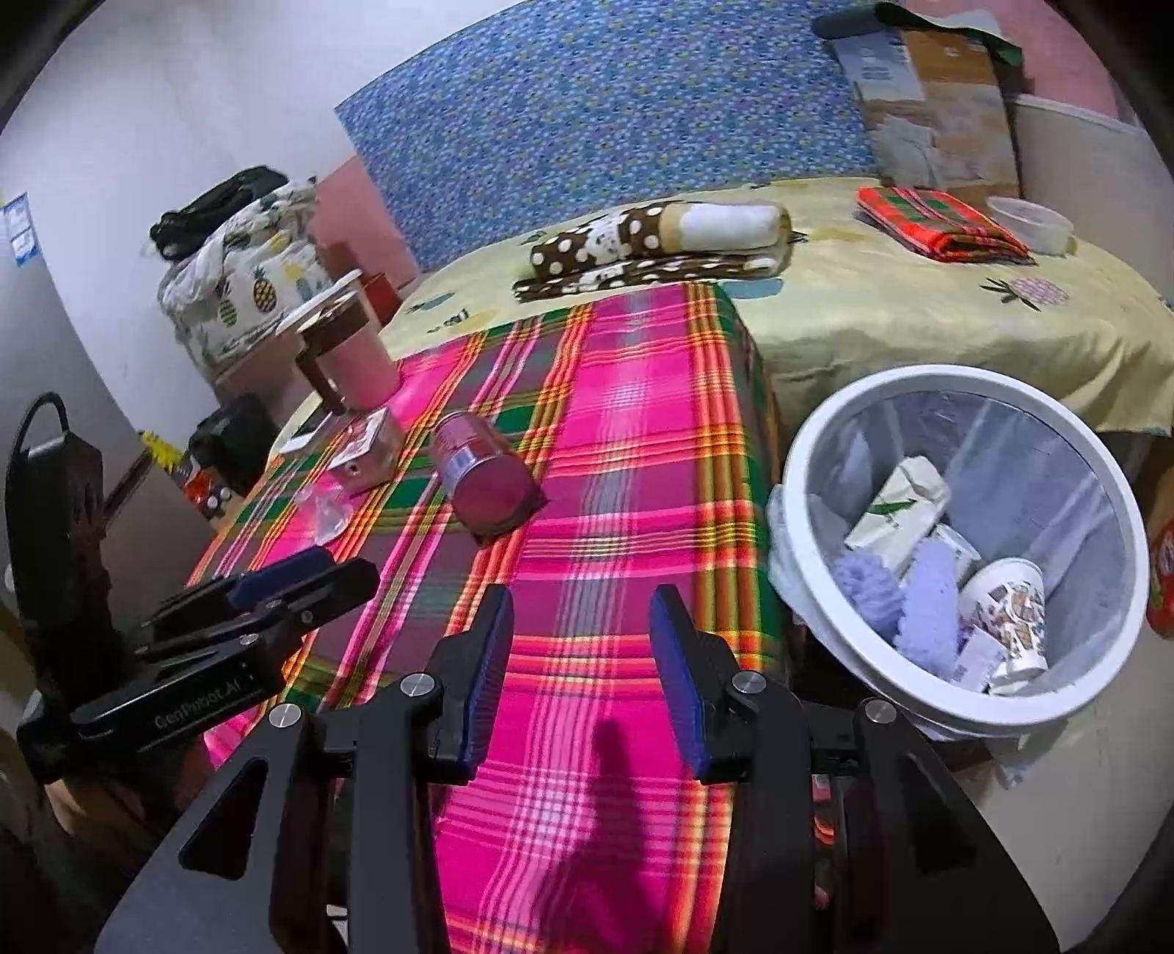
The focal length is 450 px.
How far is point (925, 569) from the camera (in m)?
0.215
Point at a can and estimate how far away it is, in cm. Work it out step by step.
Location: (491, 488)
Edges: (445, 491), (514, 453)
Span in pixels = √((514 − 445)² + (491 − 453)²) = 79 px
Actual span ≈ 4.4 cm
Distance = focal length × actual span ÷ span in pixels = 450 × 4.4 ÷ 79 = 25.1 cm
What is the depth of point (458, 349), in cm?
52.9
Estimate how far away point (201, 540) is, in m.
0.727
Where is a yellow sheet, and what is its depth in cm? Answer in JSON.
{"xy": [858, 306], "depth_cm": 45.7}
